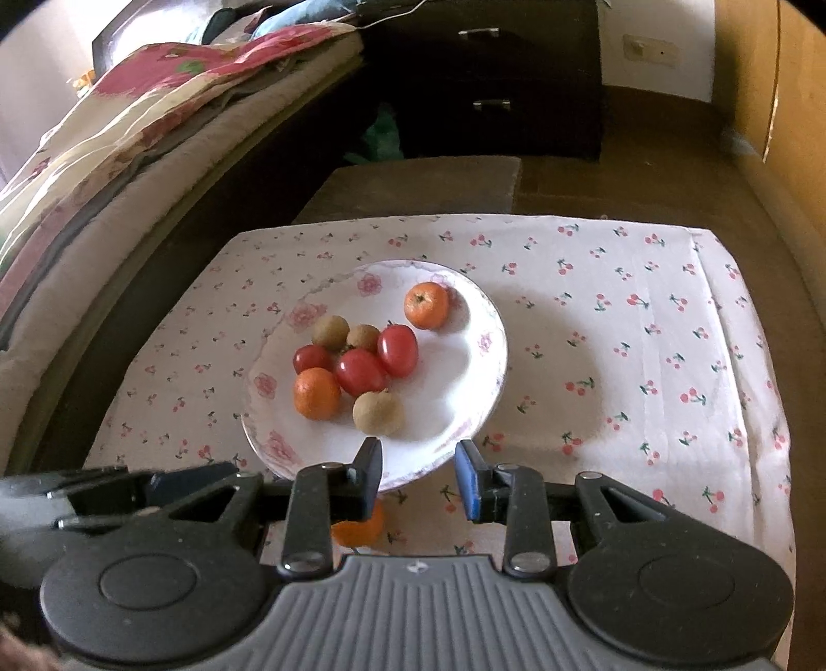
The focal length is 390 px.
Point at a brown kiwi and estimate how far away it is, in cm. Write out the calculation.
Position in the image: (331, 329)
Endpoints: (326, 348), (335, 314)
Apparent span = √((335 − 326)² + (348 − 314)²) = 35 px
Real span ≈ 2.6 cm
Distance = focal length × real span ÷ apparent span = 390 × 2.6 ÷ 35 = 29.0 cm
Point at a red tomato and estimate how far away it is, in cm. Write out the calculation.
Position in the image: (397, 341)
Endpoints: (398, 324), (398, 377)
Apparent span = 377 − 324 = 53 px
Real span ≈ 3.6 cm
Distance = focal length × real span ÷ apparent span = 390 × 3.6 ÷ 53 = 26.5 cm
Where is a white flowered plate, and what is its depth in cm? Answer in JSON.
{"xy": [451, 392], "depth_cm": 24.9}
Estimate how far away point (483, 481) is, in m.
0.103
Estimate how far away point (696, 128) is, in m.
0.856
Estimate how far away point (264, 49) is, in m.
0.478
